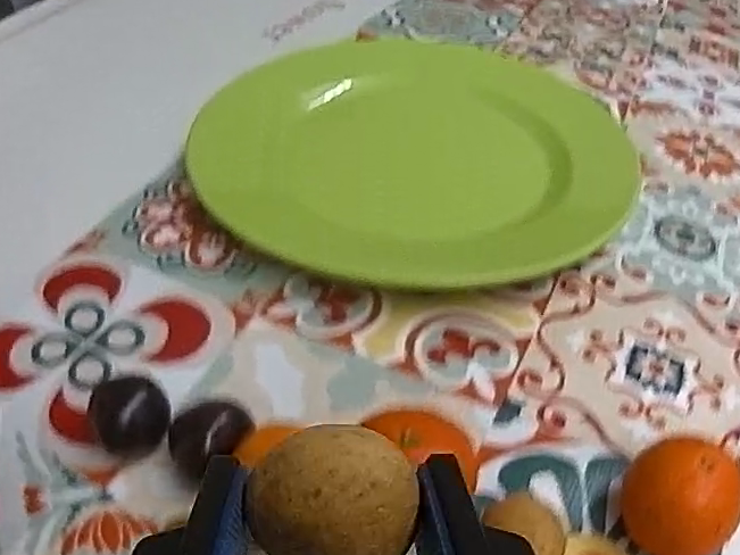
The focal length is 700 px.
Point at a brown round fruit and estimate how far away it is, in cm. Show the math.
Position in the image: (331, 500)
Edges: (256, 469), (413, 531)
Size in the image = √((413 − 256)² + (531 − 469)²) = 169 px
Actual size ≈ 2.7 cm
Distance from the camera = focal length × actual size / size in the image = 700 × 2.7 / 169 = 11.2 cm
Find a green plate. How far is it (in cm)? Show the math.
Position in the image: (363, 163)
Edges: (188, 142), (639, 188)
Size in the image = √((639 − 188)² + (188 − 142)²) = 453 px
Actual size ≈ 21.3 cm
Distance from the camera = focal length × actual size / size in the image = 700 × 21.3 / 453 = 32.9 cm
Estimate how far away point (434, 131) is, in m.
0.358
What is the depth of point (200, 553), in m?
0.091
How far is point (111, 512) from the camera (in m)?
0.207
